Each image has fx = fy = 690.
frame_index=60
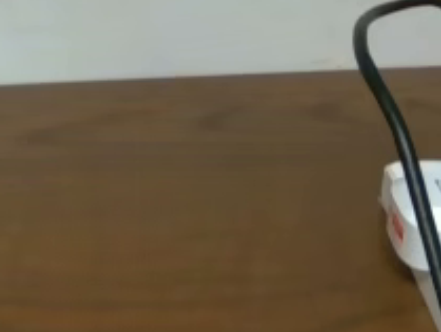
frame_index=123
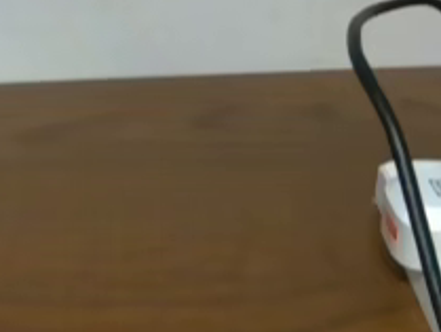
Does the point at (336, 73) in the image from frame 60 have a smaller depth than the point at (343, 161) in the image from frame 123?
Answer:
Nope.
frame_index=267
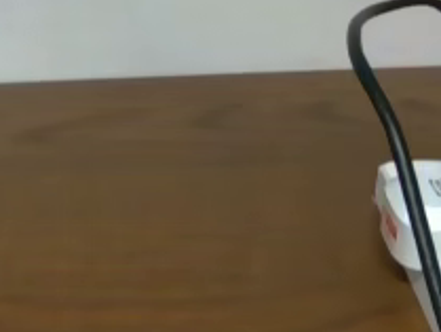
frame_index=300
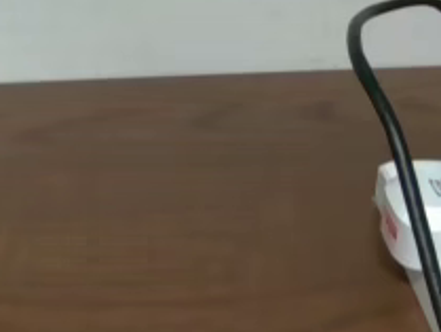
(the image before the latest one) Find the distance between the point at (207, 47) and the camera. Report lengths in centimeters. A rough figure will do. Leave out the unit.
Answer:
61
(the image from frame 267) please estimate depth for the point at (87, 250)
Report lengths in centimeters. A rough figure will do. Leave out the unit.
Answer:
40
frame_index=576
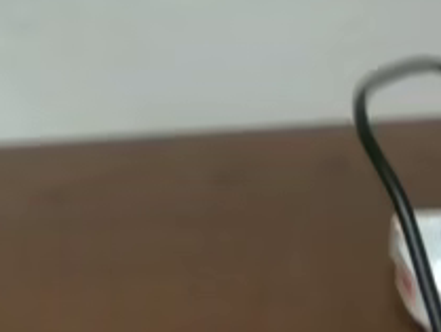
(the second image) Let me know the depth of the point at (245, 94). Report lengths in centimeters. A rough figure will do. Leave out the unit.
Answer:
58
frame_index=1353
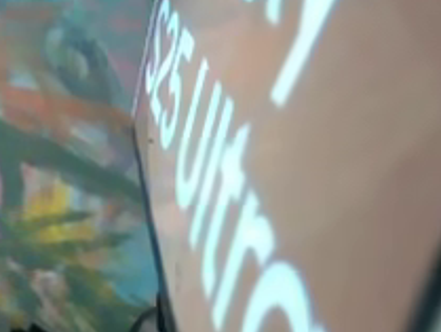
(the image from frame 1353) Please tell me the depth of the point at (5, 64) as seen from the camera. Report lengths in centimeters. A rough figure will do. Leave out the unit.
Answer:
98
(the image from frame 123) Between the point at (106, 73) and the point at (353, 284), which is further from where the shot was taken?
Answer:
point at (106, 73)
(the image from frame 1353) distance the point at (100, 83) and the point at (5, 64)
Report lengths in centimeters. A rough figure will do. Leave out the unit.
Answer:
14
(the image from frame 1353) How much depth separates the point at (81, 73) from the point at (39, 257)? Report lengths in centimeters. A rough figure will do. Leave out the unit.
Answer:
37
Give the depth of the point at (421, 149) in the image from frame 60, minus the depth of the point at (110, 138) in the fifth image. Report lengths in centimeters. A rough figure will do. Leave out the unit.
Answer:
-14
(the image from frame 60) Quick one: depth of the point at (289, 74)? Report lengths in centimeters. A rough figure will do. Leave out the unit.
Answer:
62
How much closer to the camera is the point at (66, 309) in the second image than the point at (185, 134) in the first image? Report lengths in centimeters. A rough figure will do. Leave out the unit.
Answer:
17
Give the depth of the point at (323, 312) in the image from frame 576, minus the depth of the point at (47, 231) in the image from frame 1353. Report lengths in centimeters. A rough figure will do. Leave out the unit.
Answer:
-88
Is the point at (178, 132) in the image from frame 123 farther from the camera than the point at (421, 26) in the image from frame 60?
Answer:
Nope.
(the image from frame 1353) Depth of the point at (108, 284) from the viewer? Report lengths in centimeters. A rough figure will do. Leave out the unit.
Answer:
136
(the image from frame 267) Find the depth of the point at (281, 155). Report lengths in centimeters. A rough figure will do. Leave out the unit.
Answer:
49
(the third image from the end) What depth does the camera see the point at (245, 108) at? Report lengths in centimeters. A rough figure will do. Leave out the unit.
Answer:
56
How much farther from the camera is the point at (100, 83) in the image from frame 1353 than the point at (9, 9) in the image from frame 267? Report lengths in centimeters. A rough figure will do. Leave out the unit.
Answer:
39
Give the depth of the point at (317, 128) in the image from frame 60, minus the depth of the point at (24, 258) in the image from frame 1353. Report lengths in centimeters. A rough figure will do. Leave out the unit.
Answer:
-83
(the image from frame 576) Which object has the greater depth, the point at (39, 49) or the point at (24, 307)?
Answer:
point at (39, 49)
